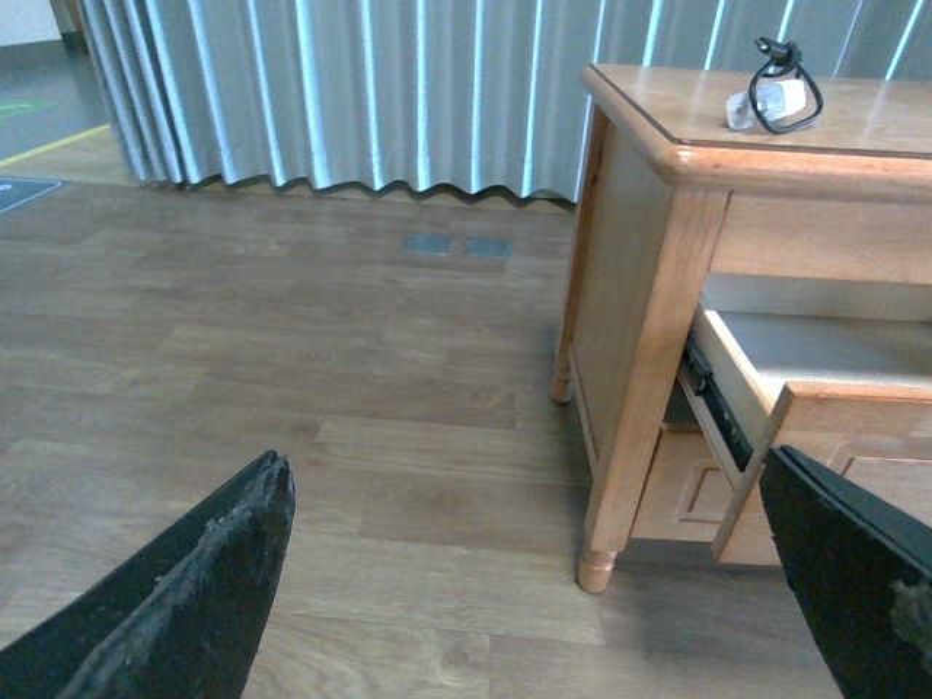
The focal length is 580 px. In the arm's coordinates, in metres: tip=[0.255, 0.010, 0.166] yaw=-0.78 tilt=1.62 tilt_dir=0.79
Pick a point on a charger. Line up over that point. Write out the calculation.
Charger: pixel (775, 98)
Where the gripper would land: below the picture
Gap right in the picture ~ 0.198 m
Gap up in the picture ~ 0.340 m
Picture right, in the arm's axes = (cos(yaw), sin(yaw)) = (cos(-0.78), sin(-0.78)) = (0.711, -0.703)
Picture up, in the arm's axes = (-sin(yaw), cos(yaw)) = (0.703, 0.711)
Move = gap right * picture right + gap up * picture up = 0.198 * (0.711, -0.703) + 0.340 * (0.703, 0.711) = (0.380, 0.103) m
New position = tip + move = (0.255, 0.010) + (0.380, 0.103) = (0.635, 0.113) m
Distance to move = sqrt(0.380**2 + 0.103**2) = 0.394 m
Lined up to begin with (within 0.02 m)? 0.394 >= 0.02, so no
